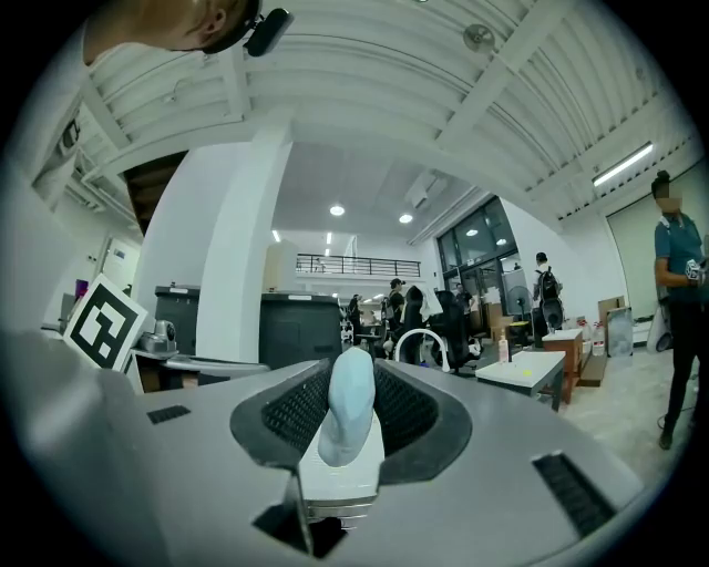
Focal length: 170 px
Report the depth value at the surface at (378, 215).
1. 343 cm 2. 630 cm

2

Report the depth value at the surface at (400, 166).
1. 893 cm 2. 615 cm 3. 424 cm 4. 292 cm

3

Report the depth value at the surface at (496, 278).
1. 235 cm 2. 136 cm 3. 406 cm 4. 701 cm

3

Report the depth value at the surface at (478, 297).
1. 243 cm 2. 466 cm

2

